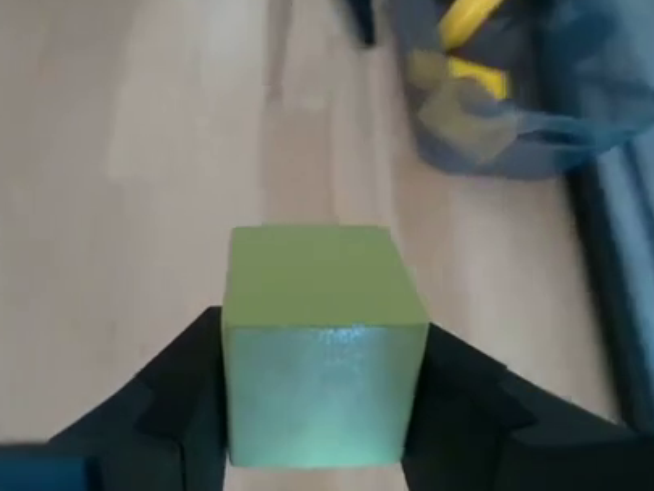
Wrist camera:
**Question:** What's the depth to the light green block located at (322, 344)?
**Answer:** Roughly 3 in from the viewpoint.

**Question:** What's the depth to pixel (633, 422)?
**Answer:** Roughly 14 in from the viewpoint.

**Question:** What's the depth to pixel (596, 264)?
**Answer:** Roughly 16 in from the viewpoint.

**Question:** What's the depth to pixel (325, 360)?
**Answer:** Roughly 3 in from the viewpoint.

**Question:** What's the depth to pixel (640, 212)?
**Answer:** Roughly 70 in from the viewpoint.

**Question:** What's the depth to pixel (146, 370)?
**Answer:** Roughly 3 in from the viewpoint.

